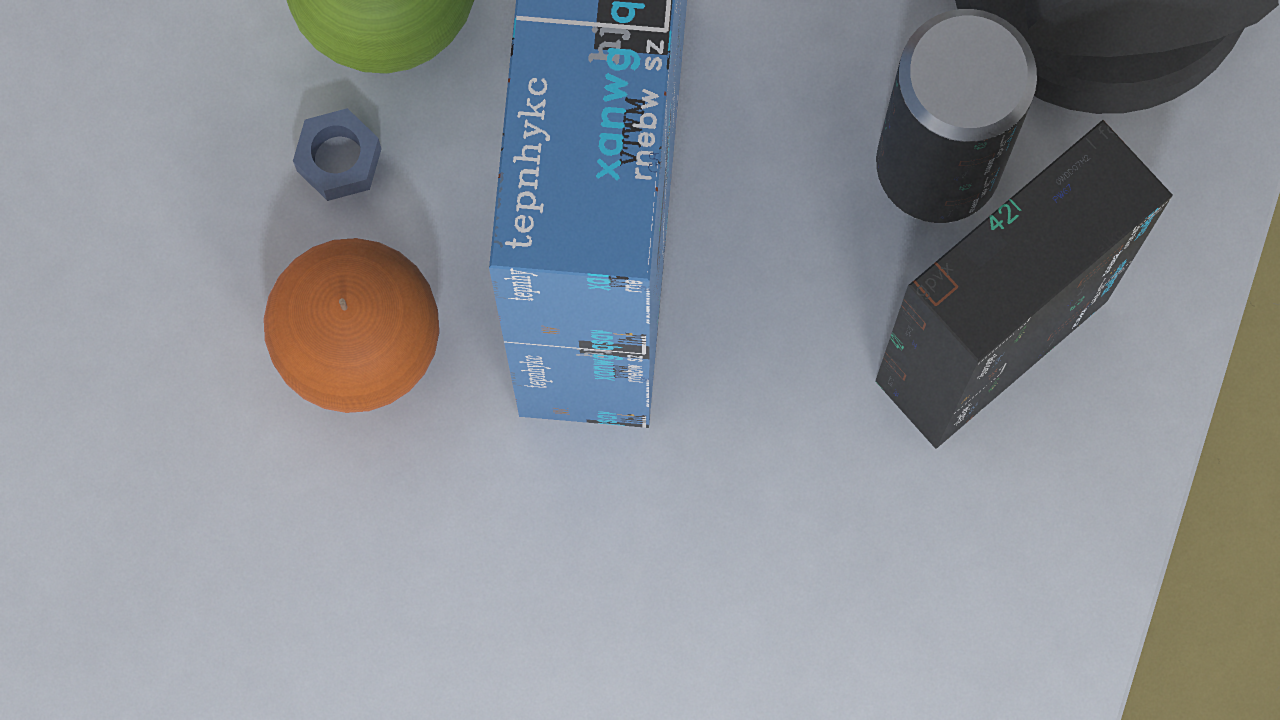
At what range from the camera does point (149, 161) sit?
137.1 centimetres

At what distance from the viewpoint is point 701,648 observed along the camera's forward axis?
1327mm

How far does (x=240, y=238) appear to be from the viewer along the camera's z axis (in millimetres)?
1364

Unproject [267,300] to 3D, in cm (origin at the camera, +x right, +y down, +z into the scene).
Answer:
(-15.2, -2.4, 131.9)

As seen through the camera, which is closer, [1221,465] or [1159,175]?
[1159,175]

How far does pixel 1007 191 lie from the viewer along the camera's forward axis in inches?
53.82

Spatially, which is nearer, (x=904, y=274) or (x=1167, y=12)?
(x=1167, y=12)

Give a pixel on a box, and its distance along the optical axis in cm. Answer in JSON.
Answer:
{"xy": [1019, 283], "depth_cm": 117.9}

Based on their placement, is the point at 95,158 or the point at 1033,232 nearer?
the point at 1033,232

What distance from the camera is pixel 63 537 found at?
1.337 metres

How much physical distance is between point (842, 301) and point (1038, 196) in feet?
0.610

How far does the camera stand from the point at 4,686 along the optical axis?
1.324m

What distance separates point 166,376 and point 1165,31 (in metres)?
0.435

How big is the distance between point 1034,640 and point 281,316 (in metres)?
0.334

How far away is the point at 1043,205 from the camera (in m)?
1.185

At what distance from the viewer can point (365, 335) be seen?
4.230 feet

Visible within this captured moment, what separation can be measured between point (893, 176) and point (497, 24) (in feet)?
0.611

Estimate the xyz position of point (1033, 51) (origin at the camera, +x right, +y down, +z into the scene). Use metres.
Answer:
(0.163, -0.128, 1.343)

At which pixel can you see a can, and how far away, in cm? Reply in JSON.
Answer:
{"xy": [954, 114], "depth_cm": 123.5}
